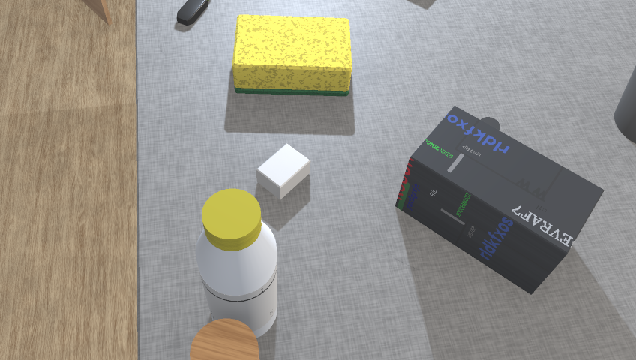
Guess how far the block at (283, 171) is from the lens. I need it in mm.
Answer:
~449 mm
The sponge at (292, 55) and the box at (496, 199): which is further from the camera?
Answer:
The sponge
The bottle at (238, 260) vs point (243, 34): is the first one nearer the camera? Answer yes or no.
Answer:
Yes
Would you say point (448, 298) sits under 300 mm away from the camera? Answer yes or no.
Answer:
No
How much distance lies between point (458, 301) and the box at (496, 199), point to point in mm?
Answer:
~81 mm
